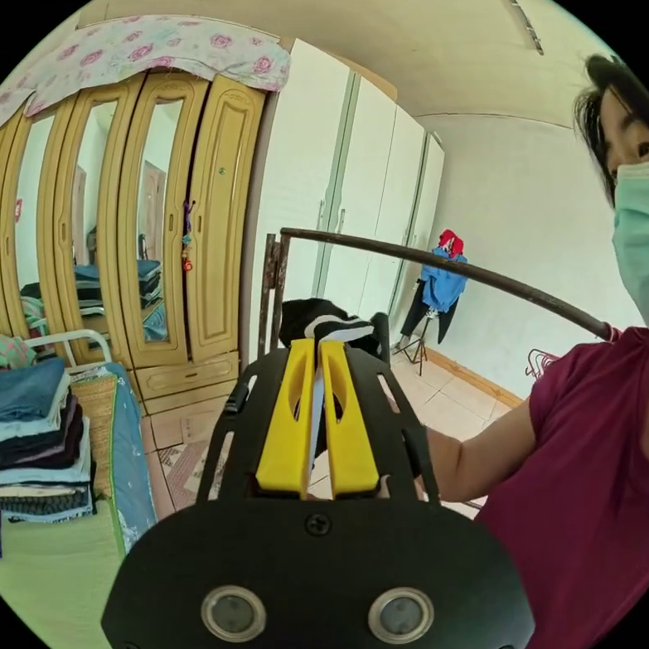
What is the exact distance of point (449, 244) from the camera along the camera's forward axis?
91.31 inches

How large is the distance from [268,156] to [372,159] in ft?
2.987

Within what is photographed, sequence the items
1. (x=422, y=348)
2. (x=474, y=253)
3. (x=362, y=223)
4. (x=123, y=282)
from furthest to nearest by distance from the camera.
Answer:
(x=422, y=348)
(x=474, y=253)
(x=362, y=223)
(x=123, y=282)

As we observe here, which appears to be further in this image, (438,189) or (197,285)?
(438,189)

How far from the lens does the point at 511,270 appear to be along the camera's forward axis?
211.0 cm

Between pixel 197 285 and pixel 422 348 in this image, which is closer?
pixel 197 285

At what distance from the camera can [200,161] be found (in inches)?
40.99

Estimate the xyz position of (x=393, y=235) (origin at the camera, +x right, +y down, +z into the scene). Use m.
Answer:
(0.674, -0.879, 2.169)

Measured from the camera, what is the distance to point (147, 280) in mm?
1193

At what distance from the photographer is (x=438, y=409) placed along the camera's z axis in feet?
7.230

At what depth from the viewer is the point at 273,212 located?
138.5 cm

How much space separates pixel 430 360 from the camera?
3.142 metres

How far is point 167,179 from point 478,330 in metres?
3.325

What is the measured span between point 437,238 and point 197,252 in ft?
8.549

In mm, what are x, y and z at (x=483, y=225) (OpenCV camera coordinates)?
(1831, -1190, 2221)

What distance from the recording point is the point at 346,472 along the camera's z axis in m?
0.061

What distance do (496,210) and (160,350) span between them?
11.492ft

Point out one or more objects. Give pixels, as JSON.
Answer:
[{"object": "rail", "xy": [448, 268]}]
